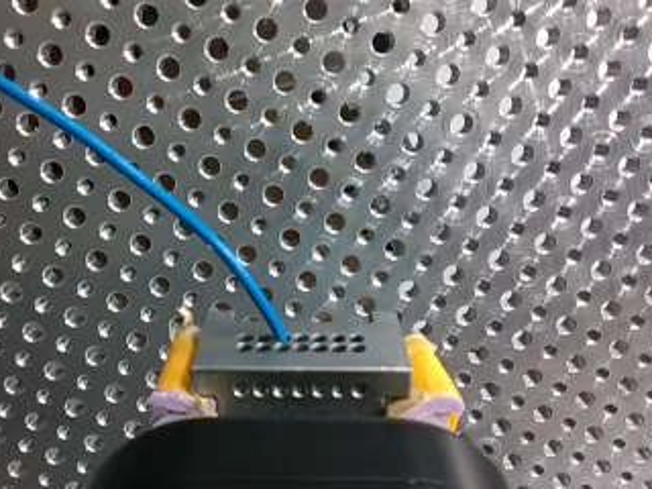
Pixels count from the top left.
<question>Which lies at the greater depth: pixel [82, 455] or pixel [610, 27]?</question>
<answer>pixel [82, 455]</answer>
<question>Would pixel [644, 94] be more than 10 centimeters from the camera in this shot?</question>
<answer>yes</answer>
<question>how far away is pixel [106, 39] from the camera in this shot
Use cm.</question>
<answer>23.7 centimeters</answer>
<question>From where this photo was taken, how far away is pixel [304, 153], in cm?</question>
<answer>24.9 centimeters</answer>
